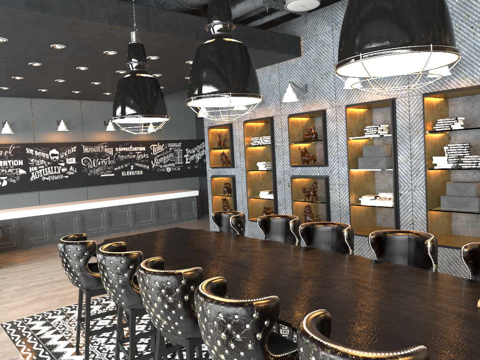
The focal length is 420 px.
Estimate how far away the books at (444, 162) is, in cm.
497.9
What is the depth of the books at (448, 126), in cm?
494.9
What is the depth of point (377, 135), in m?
5.676
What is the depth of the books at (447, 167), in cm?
496.2
